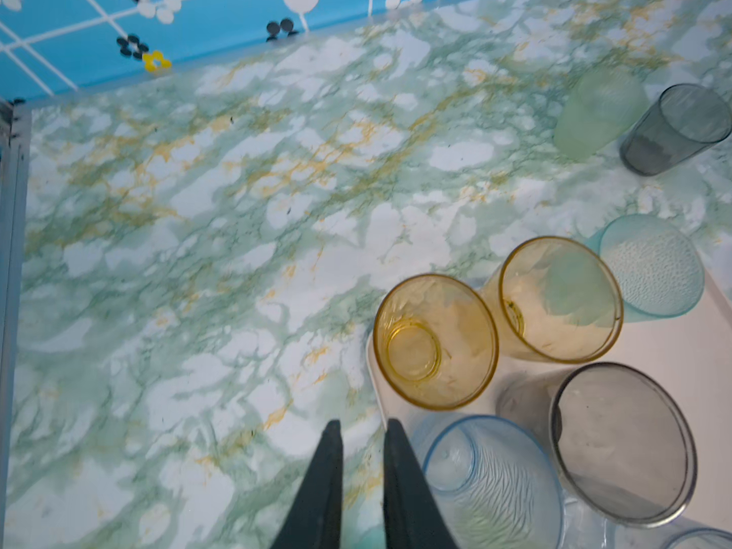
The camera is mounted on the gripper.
In the actual world, the spot at (299, 94) is how far from the spot at (249, 174)?
=> ~0.134 meters
In the actual world, the spot at (70, 141) is how far from the spot at (465, 154)?
=> ~0.538 meters
In the actual world, the spot at (729, 152) is how far from the spot at (570, 206)?
=> ~0.226 meters
